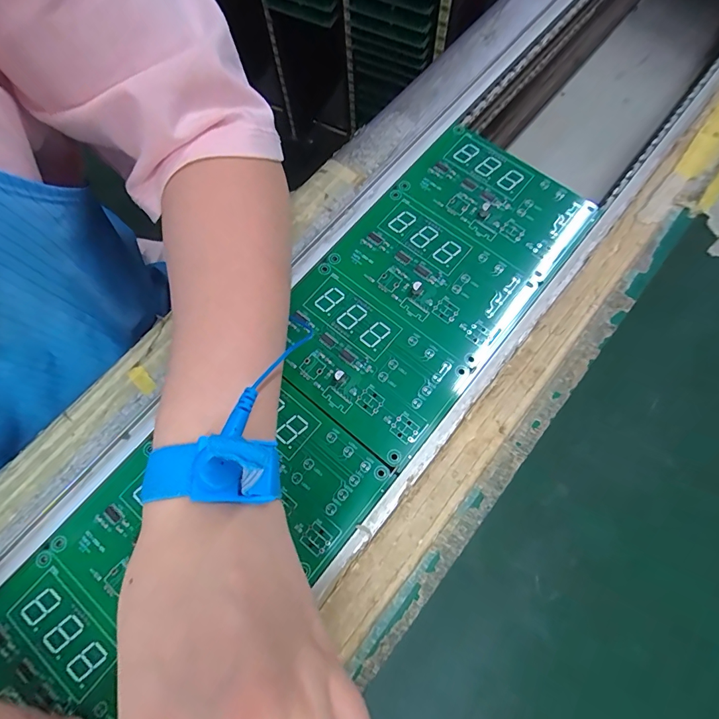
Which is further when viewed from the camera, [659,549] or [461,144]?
[461,144]

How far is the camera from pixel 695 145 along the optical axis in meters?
0.285

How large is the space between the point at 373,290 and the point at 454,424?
0.334 ft

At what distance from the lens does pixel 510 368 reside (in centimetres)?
24.4

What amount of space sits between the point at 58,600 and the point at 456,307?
0.928 feet

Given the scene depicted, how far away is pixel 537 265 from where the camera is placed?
27.2 centimetres

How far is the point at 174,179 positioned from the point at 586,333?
24.5 centimetres

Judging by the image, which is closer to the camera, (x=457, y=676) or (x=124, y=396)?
(x=457, y=676)

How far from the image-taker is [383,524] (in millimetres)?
223

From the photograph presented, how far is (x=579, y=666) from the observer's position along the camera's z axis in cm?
19.9

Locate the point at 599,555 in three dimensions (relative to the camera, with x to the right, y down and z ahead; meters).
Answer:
(0.126, 0.103, 0.215)

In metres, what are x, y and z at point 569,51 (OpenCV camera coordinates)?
(0.187, -0.275, 0.364)

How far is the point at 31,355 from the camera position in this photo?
231mm

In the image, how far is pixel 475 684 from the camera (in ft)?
0.652

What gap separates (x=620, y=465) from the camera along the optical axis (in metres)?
0.227

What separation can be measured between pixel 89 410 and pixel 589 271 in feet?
1.041

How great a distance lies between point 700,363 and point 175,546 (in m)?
0.288

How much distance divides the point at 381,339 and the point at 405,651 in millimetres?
168

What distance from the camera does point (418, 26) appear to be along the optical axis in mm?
633

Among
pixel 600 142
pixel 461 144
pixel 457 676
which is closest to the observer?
pixel 457 676

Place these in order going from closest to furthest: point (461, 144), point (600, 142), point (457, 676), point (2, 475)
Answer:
1. point (457, 676)
2. point (2, 475)
3. point (461, 144)
4. point (600, 142)

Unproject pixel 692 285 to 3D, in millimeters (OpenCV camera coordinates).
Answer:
(205, -45, 250)

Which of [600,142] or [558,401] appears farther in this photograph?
[600,142]
